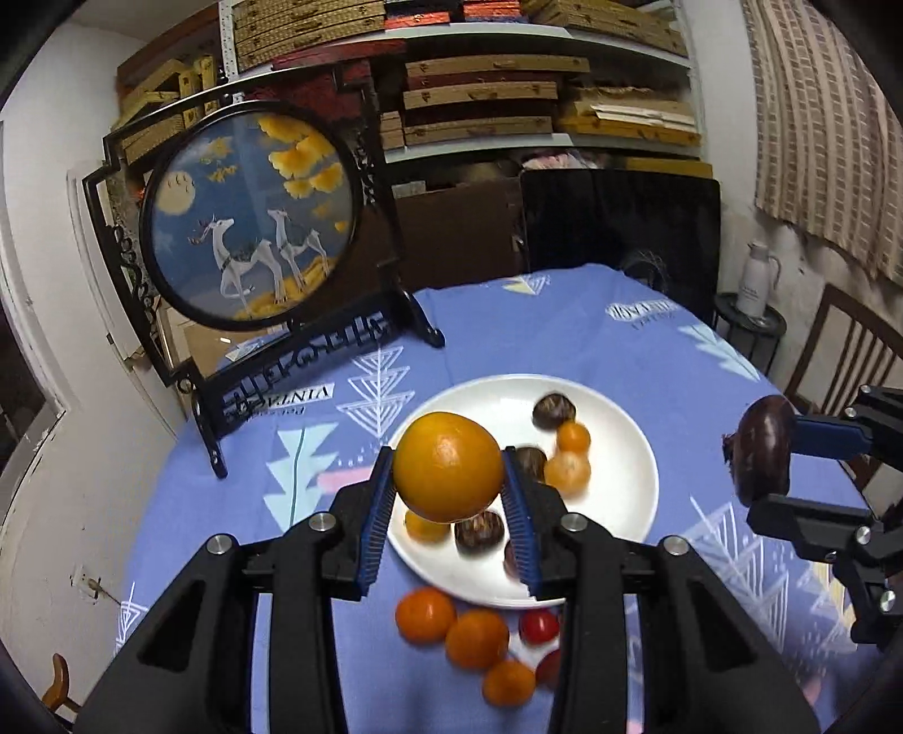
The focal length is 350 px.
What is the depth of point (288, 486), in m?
0.347
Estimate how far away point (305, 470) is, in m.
0.362
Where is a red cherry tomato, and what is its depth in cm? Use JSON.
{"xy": [537, 628], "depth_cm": 18.6}
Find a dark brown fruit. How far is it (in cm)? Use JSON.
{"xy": [553, 409], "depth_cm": 34.9}
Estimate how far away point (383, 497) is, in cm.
9.6
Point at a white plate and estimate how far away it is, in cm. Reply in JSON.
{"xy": [622, 495], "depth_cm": 27.5}
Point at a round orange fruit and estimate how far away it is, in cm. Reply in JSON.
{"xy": [446, 464], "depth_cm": 9.8}
